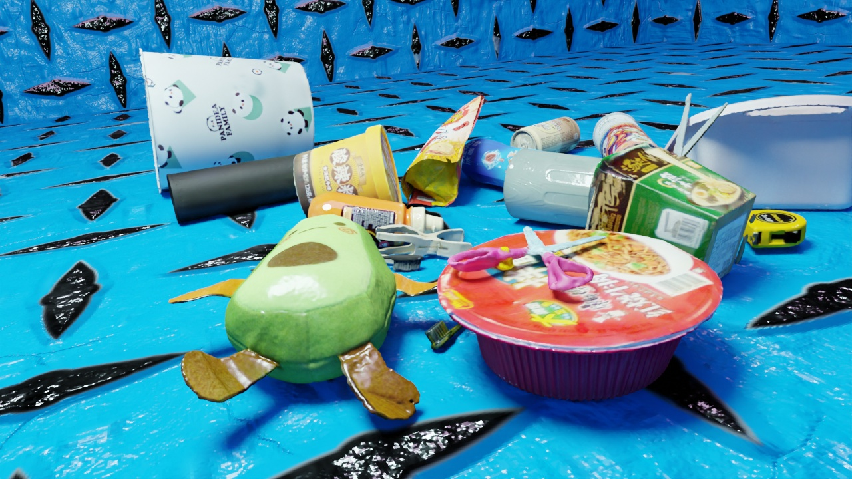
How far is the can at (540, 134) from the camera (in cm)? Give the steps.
Edges: (511, 138), (580, 138)
Physical span ≈ 11.4 cm
Span in pixels = 580 − 511 = 69 px
Focal length ≈ 610 px
Depth = focal length × physical span / span in pixels = 610 × 11.4 / 69 = 100.8 cm
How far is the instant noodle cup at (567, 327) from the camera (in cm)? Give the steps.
Edges: (438, 297), (722, 297)
Physical span ≈ 20.5 cm
Span in pixels = 722 − 438 = 284 px
Depth = focal length × physical span / span in pixels = 610 × 20.5 / 284 = 44.0 cm
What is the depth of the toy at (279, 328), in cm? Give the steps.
Edges: (169, 302), (394, 302)
Physical span ≈ 17.5 cm
Span in pixels = 394 − 169 = 225 px
Depth = focal length × physical span / span in pixels = 610 × 17.5 / 225 = 47.4 cm
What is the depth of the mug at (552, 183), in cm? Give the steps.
Edges: (503, 180), (589, 192)
Physical span ≈ 10.1 cm
Span in pixels = √((589 − 503)² + (192 − 180)²) = 87 px
Depth = focal length × physical span / span in pixels = 610 × 10.1 / 87 = 70.8 cm
